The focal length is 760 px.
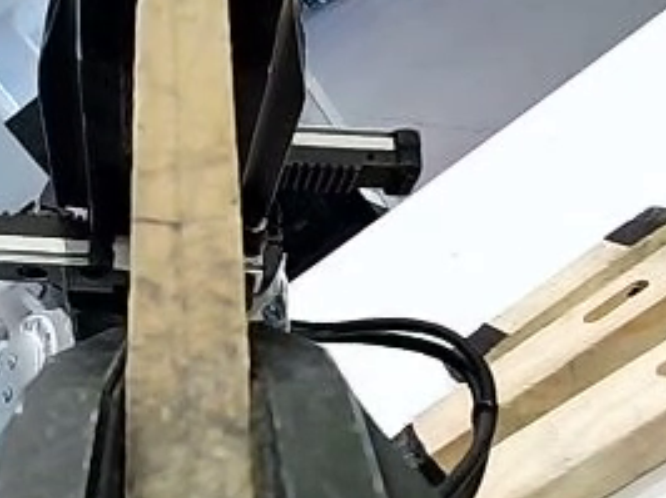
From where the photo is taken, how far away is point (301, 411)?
0.071m

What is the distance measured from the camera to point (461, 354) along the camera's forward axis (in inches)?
9.64

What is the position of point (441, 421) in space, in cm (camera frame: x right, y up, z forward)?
(4.9, -8.0, 36.1)

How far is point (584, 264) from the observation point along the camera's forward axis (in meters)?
0.428

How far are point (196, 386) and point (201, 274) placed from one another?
14 millimetres

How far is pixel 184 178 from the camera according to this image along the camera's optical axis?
0.295 feet

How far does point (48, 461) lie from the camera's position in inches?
2.44

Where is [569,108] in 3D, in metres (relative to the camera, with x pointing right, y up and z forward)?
(0.182, 0.109, 0.657)

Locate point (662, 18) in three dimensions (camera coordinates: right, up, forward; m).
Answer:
(0.262, 0.186, 0.699)

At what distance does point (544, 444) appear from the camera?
0.312 m

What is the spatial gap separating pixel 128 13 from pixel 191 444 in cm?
7.3

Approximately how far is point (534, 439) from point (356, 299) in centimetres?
29.2

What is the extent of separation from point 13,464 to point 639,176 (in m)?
0.485

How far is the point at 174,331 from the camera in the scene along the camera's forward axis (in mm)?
77

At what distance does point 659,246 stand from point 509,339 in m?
0.084

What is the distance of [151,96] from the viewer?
9.1 cm

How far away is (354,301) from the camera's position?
60.2 centimetres
